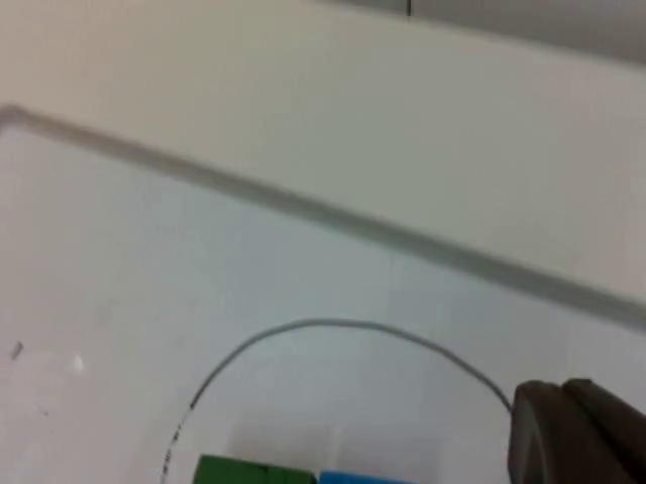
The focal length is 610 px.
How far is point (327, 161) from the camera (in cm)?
40.1
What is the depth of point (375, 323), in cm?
33.9
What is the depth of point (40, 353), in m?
0.352
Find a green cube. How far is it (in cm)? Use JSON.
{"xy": [214, 469], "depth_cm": 25.7}
